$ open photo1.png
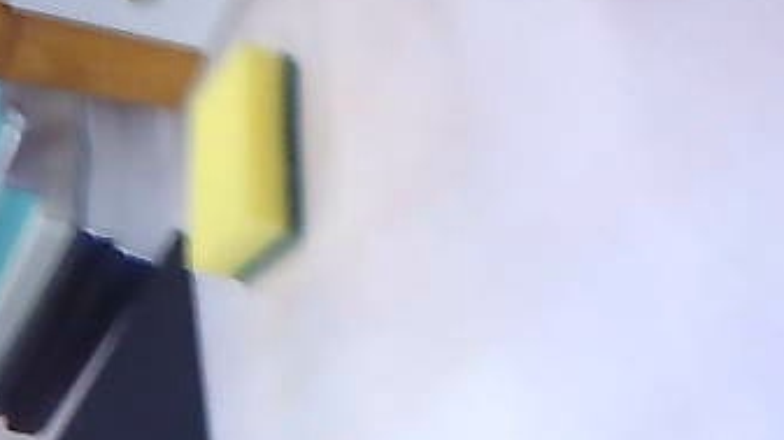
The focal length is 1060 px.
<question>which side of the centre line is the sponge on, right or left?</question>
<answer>left</answer>
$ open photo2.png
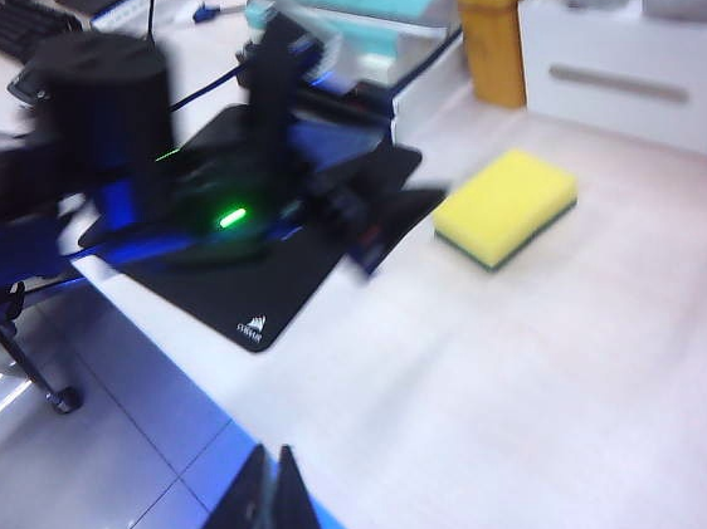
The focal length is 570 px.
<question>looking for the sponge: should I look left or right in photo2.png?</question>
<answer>right</answer>
